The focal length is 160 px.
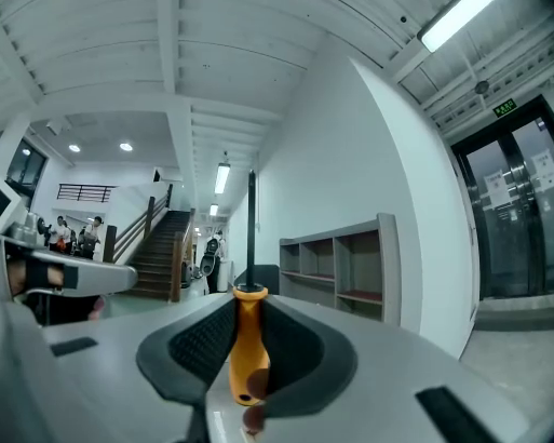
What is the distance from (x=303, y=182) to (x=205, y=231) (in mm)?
4582

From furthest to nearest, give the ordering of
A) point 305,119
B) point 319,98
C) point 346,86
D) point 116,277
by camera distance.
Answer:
point 305,119, point 319,98, point 346,86, point 116,277

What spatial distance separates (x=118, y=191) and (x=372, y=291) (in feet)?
14.072

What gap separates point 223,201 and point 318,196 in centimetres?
407.4

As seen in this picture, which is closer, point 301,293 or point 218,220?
point 301,293

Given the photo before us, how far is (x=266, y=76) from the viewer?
1301mm

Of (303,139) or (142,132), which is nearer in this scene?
(303,139)

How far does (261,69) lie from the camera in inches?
48.37

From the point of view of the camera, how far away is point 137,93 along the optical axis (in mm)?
998

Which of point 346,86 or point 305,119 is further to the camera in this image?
point 305,119

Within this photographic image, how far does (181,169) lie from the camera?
8.451ft

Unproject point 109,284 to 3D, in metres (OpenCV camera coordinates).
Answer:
(-0.149, 0.060, 0.096)

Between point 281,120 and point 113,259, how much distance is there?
3881mm

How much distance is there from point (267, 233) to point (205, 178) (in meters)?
2.221

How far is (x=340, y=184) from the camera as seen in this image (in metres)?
0.936

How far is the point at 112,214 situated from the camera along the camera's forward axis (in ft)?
7.519

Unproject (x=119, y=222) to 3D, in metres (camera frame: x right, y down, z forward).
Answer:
(-3.337, 0.029, 2.521)

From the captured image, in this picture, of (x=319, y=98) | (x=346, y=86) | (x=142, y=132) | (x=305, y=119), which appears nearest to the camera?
(x=346, y=86)

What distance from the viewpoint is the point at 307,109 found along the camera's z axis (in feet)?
4.104

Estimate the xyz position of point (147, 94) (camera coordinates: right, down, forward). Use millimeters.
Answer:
(-1238, -1278, 1042)

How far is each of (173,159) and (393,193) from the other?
237.23 inches

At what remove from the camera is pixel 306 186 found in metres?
1.272

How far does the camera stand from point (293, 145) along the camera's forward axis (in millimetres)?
1483
